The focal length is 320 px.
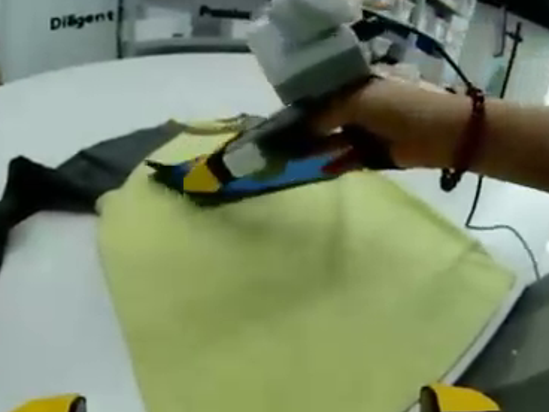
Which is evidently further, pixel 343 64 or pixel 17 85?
pixel 17 85

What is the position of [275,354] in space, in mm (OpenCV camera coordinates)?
(1, 89, 177)

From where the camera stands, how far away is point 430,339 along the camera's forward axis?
20.1 centimetres

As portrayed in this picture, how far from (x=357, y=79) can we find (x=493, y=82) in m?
2.24

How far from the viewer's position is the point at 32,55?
5.685 feet

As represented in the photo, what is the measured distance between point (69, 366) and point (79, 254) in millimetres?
99

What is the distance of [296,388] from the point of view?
0.16m

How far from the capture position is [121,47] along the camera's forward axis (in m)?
2.17

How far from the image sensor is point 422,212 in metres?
0.35

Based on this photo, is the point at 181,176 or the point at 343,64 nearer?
the point at 343,64

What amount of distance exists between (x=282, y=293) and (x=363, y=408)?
0.10 m

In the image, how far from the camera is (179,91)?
601 millimetres

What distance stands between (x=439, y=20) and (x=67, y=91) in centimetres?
453.4

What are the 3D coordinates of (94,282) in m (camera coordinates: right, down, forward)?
(-0.128, 0.052, 0.196)

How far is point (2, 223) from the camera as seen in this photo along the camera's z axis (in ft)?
0.66

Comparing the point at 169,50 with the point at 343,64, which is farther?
the point at 169,50

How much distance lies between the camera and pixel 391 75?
1.31 m
